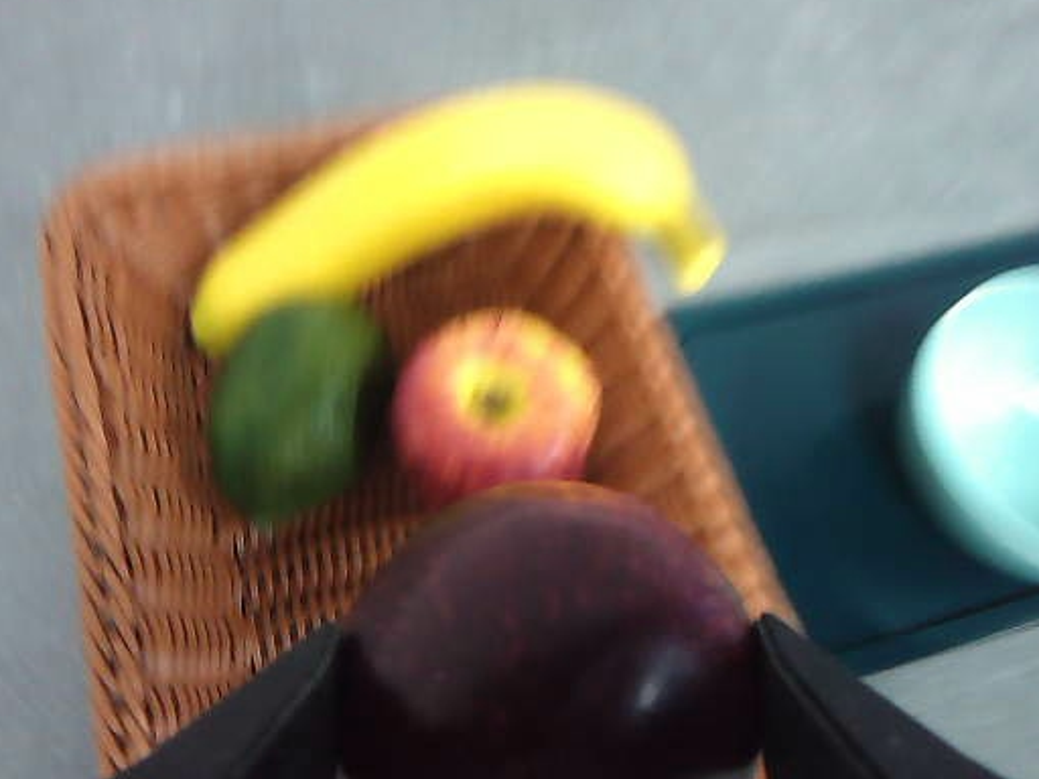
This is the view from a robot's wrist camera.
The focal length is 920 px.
[request] When the dark purple plum is moved over to the dark green fruit located at column 295, row 402, does it end up farther from the camera or closer to it?
[reply] farther
[request] If the gripper fingers can only open to 0.04 meters, is the dark green fruit located at column 295, row 402 too wide to fit between them?
[reply] yes
[request] From the camera's view, to reach the red-yellow apple, which way must the dark green fruit located at column 295, row 402 travel horizontally?
[reply] right
[request] Someone wants to drag the dark purple plum to the wicker basket located at column 122, row 487. Do they drag it right or left in the picture?
[reply] left
